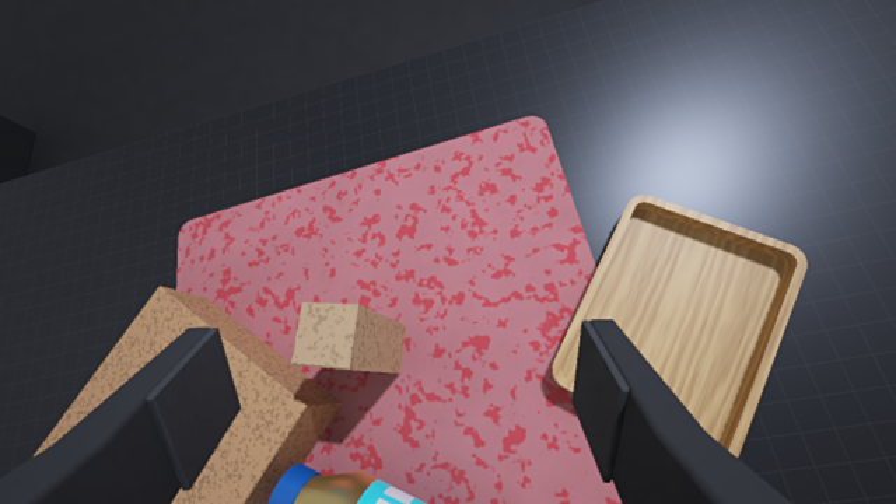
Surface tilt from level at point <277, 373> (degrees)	89°
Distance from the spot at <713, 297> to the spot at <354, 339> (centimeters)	20.0 cm
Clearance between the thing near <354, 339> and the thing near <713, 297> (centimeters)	9.4 cm
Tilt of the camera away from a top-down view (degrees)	22°
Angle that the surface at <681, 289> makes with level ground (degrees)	0°
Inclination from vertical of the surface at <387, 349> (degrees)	0°
